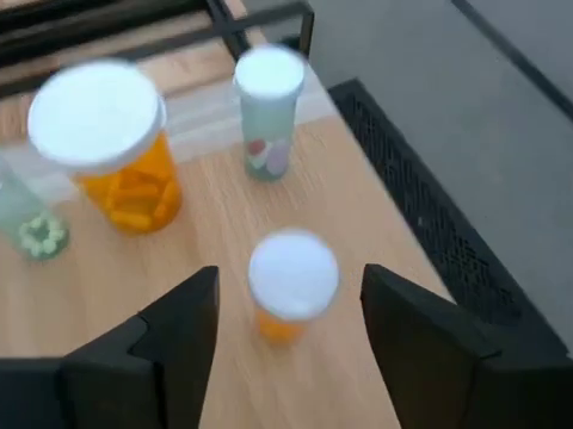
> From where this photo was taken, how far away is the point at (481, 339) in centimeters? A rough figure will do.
approx. 7 centimetres
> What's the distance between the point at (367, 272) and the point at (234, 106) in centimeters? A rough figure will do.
approx. 14 centimetres
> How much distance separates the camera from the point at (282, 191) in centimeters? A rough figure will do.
approx. 19 centimetres
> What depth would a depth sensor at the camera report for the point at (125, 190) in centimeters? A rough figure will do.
approx. 14 centimetres
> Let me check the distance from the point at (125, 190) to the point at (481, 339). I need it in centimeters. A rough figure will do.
approx. 12 centimetres
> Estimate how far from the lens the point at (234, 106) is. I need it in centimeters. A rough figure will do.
approx. 21 centimetres
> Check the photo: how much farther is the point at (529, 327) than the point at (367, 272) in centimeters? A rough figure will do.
approx. 54 centimetres
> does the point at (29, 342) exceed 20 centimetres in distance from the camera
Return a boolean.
false
